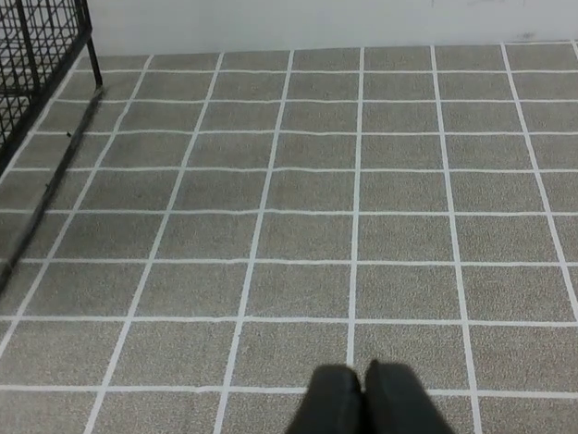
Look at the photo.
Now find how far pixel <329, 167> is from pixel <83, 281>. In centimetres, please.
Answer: Approximately 14.5 cm.
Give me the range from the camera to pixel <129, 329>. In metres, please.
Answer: About 0.360 m.
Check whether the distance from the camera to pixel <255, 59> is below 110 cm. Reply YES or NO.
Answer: YES
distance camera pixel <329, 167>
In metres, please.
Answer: The camera is 0.456 m from pixel <329, 167>.
